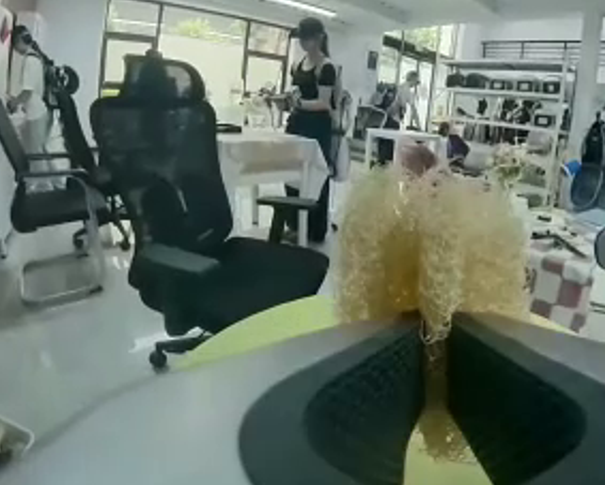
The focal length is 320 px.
How far into the scene is the tan fuzzy scrubber located at x=428, y=244, counting from the camera?
=> Its depth is about 0.10 m.
Please tell me the depth of pixel x=278, y=308 as seen from the camera.
=> Around 0.52 m.
